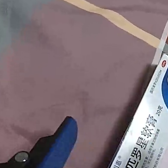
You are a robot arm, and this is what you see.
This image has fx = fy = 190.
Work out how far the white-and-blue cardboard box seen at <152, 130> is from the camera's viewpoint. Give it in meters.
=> 0.147 meters
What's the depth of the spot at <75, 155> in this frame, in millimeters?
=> 148 millimeters
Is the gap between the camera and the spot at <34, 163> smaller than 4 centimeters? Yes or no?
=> No
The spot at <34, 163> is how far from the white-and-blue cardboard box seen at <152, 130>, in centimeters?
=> 10.3 centimeters
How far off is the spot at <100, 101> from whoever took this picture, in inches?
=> 6.7 inches
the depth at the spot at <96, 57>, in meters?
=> 0.183 meters
